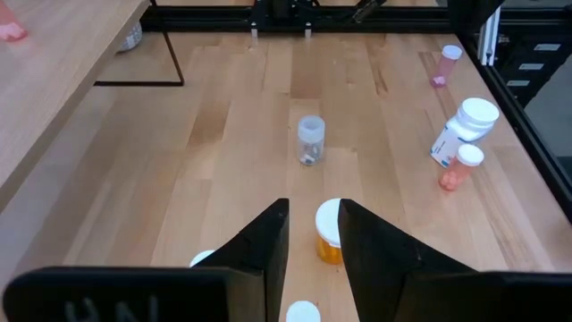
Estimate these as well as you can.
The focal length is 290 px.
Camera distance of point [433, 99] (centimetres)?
Its depth is about 46.4 centimetres.
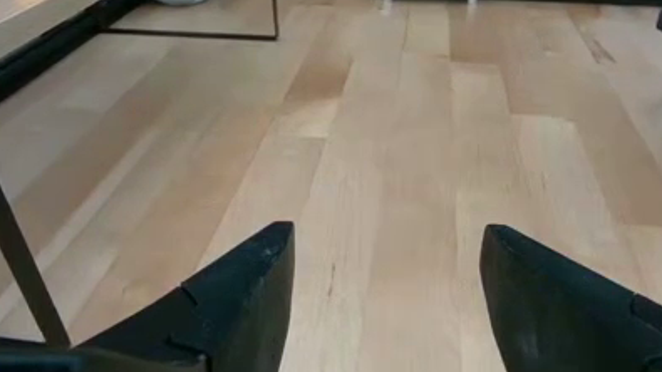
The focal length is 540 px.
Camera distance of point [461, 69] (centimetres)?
Its depth is about 51.5 centimetres.
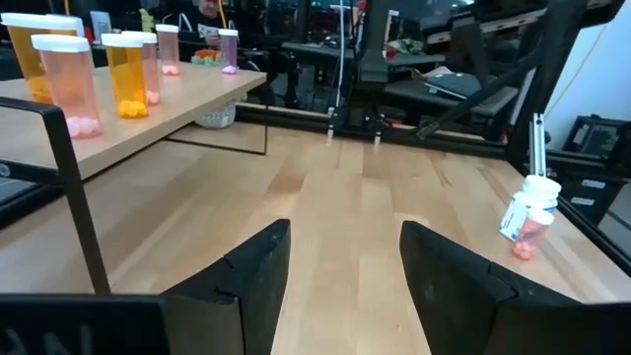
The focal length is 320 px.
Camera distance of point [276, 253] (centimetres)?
Its depth is about 8.3 centimetres.
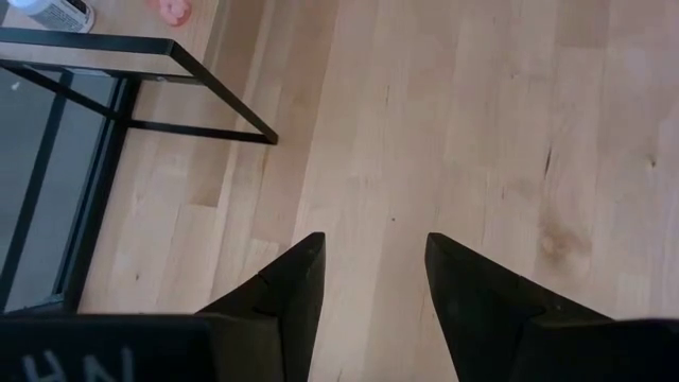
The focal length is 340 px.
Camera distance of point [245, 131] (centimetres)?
Its depth is about 39.8 centimetres.
